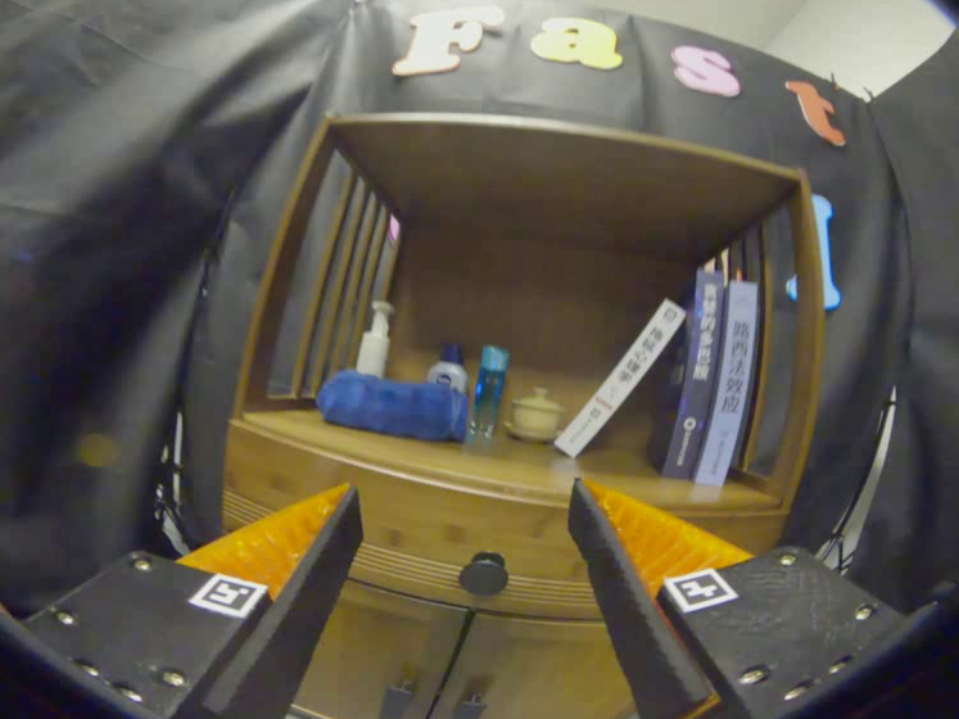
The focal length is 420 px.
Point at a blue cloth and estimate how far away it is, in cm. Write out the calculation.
Pixel: (412, 410)
Edges: (319, 394), (466, 417)
Apparent span = √((466 - 319)² + (417 - 394)²) = 149 px
Actual span ≈ 16.4 cm
Distance = focal length · actual span / apparent span = 420 · 16.4 / 149 = 46.2 cm
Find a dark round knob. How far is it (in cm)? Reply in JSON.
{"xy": [487, 570], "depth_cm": 26.5}
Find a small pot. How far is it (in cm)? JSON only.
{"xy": [538, 412], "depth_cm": 56.0}
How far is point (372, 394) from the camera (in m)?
0.436
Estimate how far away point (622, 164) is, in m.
0.416
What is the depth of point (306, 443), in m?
0.345
